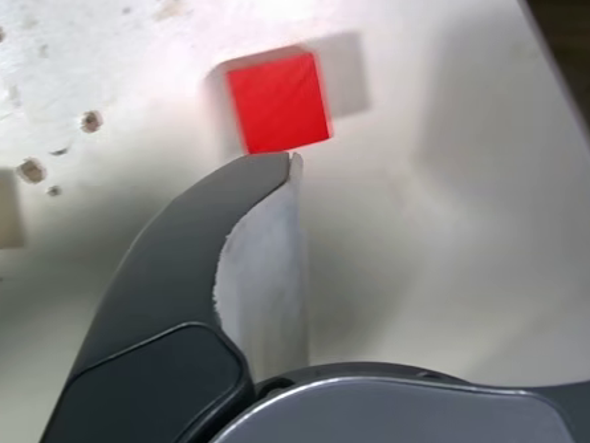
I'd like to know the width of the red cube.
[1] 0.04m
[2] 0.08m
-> 1
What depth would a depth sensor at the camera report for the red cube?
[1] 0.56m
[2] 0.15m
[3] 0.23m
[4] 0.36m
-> 3
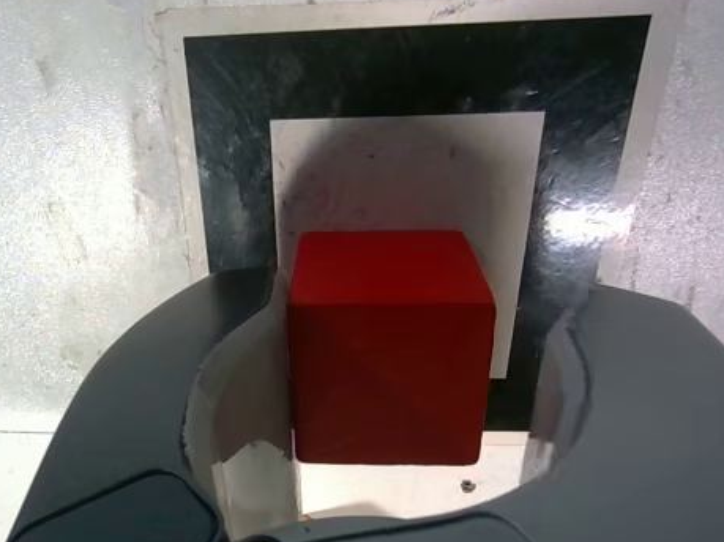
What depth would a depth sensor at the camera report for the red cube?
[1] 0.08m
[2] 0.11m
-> 2
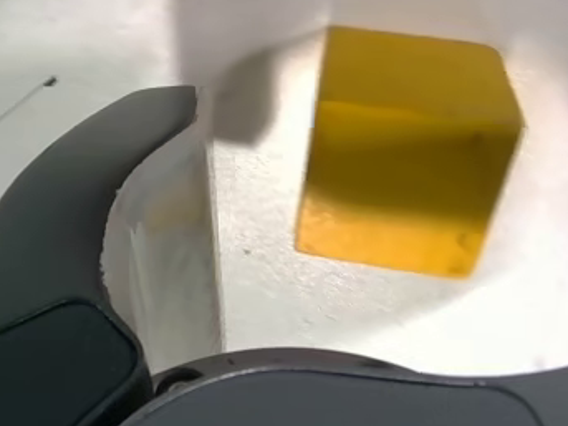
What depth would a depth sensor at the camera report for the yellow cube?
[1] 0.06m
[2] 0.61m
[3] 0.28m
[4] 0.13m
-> 4
